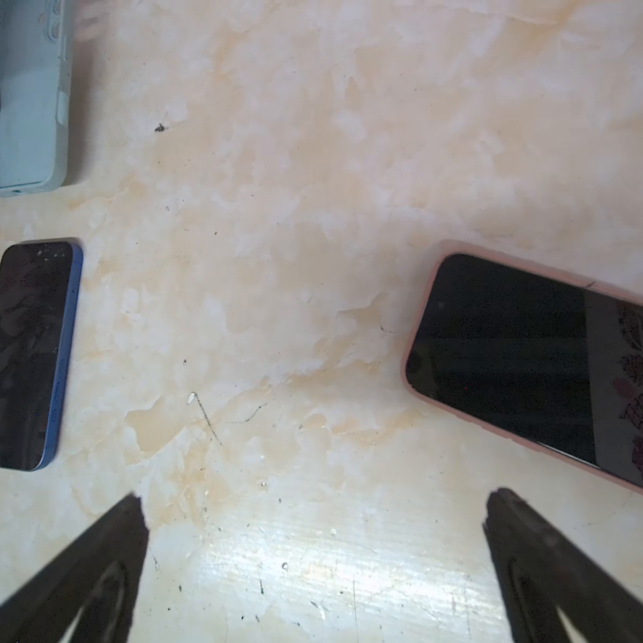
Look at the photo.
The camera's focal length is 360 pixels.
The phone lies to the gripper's left.
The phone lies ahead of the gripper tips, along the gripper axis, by 148 mm.
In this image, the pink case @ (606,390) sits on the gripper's right.
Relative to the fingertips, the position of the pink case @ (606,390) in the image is higher.
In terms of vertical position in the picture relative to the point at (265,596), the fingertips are further up.
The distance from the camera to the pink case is 158 mm.
